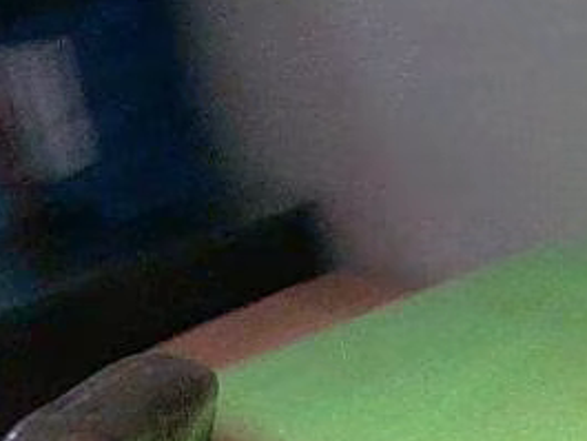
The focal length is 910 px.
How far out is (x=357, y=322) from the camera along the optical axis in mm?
800

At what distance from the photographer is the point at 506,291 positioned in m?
0.80

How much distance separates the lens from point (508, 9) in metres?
0.81

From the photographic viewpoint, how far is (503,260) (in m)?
0.91

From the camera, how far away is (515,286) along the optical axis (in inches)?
31.65

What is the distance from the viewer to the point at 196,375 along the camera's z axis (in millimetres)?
93
